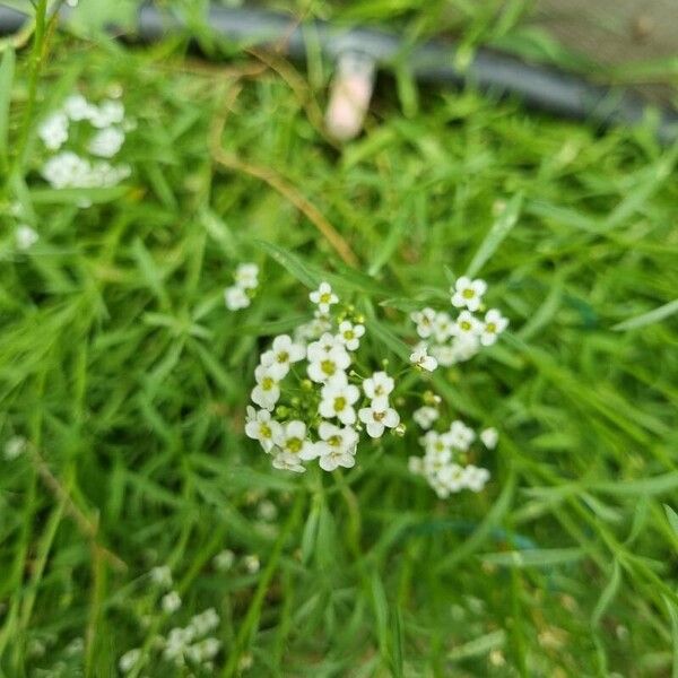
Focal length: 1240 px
So how far away from us is the small white blossom located at (339, 400) in this picture?
[A] 16 cm [B] 31 cm [C] 62 cm [D] 122 cm
[A] 16 cm
